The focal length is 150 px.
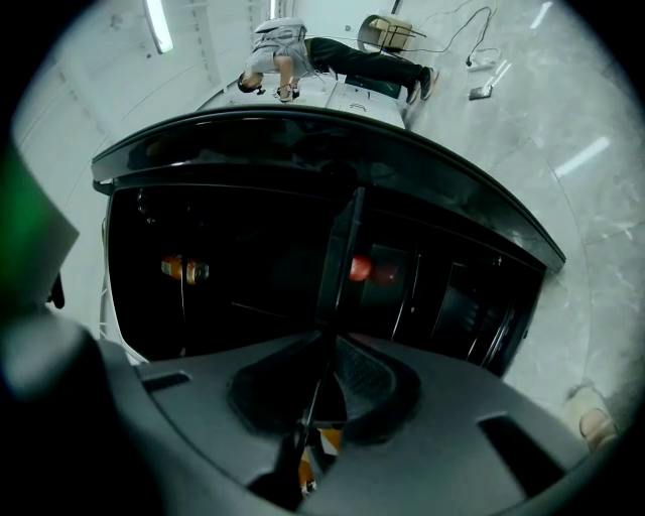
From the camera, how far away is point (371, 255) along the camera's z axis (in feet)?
1.395

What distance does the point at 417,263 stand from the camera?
459 mm

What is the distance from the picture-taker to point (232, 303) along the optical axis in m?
0.433

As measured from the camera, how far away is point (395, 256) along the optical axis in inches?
17.10

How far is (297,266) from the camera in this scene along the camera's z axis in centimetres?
43.7

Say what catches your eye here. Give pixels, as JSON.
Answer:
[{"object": "shelf", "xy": [343, 251]}, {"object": "person", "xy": [302, 56]}, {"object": "orange bottle", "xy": [177, 269]}]

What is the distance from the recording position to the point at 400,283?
0.443 metres
